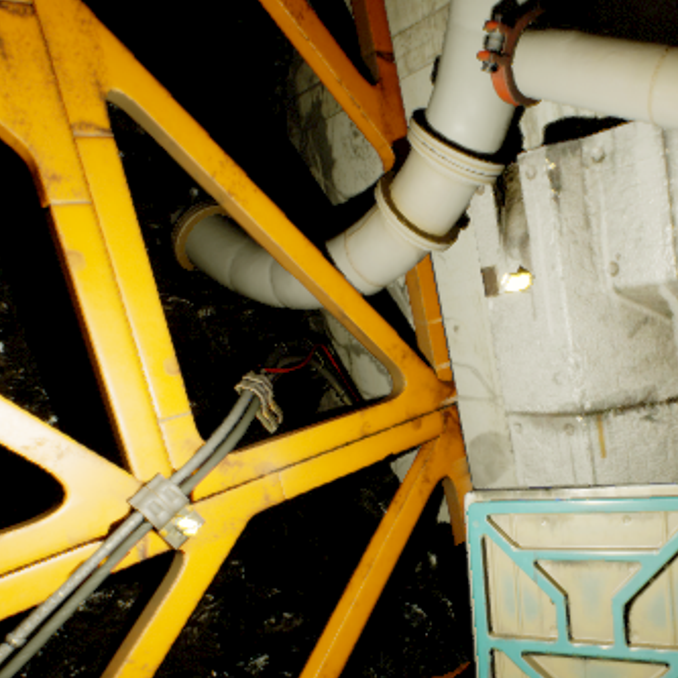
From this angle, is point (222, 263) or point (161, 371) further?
point (222, 263)

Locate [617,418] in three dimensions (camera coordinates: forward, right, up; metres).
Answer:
(3.74, 1.72, -0.49)

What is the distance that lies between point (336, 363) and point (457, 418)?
1658 millimetres

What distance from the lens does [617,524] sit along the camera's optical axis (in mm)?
3507

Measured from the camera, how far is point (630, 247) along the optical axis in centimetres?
351

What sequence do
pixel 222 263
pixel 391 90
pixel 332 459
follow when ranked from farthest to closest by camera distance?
pixel 222 263, pixel 391 90, pixel 332 459

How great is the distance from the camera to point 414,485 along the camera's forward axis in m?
4.91

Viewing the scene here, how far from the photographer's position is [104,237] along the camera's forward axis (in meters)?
3.83

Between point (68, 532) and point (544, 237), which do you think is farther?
point (544, 237)

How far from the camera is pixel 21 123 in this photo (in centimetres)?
367

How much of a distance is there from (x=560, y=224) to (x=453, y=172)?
705mm

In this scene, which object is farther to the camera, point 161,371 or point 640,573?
point 161,371

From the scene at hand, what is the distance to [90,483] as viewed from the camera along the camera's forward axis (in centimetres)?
365

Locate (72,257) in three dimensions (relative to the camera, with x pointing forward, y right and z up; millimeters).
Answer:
(3732, -1312, 376)

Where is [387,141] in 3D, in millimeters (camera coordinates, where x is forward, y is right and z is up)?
(5027, 404, 1409)

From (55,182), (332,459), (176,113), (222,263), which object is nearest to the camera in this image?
(55,182)

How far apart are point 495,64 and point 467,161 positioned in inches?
21.4

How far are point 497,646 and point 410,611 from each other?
1756 mm

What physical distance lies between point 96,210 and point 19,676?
327 cm

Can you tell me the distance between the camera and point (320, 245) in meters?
4.93

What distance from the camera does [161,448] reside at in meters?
3.87

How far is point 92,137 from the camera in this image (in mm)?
3852

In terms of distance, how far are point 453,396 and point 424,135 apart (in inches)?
83.1
